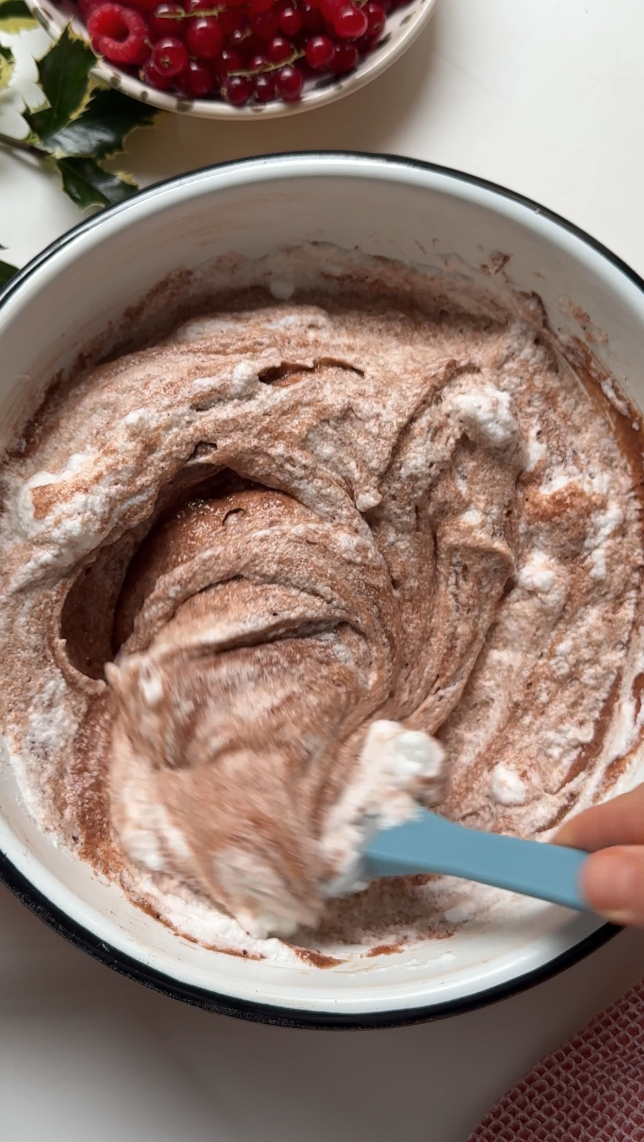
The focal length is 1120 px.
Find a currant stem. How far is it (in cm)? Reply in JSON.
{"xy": [271, 66], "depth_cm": 36.8}
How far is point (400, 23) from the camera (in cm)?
37.5
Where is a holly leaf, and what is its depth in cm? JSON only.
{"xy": [99, 127], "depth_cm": 37.3}
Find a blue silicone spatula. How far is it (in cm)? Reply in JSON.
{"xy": [476, 859], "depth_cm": 31.8}
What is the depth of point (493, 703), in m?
0.379
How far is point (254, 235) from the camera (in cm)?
35.5
